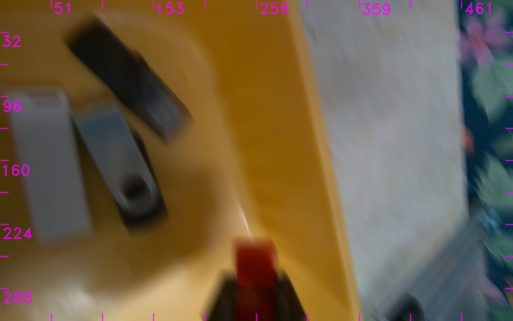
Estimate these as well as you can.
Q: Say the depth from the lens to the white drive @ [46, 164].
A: 3.5 in
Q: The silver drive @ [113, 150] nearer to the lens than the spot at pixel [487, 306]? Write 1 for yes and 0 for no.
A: 1
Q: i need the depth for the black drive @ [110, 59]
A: 3.8 in
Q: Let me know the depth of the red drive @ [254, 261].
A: 3.4 in
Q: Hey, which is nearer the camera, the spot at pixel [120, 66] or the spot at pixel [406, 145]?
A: the spot at pixel [120, 66]
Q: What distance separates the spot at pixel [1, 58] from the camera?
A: 3.4 in
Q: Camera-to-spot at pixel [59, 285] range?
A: 4.0 in
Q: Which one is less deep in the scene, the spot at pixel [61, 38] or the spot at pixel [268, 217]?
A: the spot at pixel [61, 38]
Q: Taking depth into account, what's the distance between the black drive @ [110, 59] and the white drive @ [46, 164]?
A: 1.8 in
